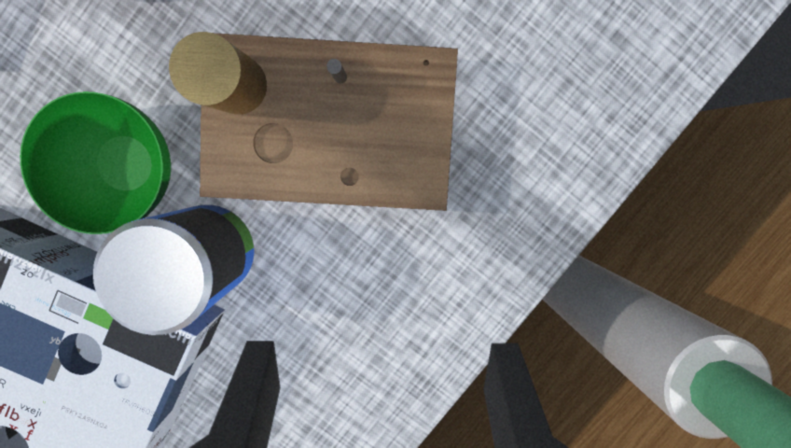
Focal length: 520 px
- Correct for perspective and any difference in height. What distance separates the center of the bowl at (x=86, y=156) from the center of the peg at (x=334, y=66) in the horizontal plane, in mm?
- 189 mm
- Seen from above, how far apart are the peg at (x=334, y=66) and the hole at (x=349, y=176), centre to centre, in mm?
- 71 mm
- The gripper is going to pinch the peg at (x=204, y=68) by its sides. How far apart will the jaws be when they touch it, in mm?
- 42 mm
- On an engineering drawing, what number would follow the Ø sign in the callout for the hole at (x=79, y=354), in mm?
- 31 mm
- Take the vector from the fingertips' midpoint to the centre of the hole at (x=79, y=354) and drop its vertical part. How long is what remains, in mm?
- 232 mm
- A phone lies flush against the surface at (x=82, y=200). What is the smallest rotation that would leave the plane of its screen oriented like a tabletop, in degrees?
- 49 deg
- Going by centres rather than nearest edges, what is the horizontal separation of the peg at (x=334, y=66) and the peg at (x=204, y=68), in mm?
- 74 mm
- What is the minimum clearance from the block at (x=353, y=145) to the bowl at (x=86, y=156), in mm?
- 24 mm
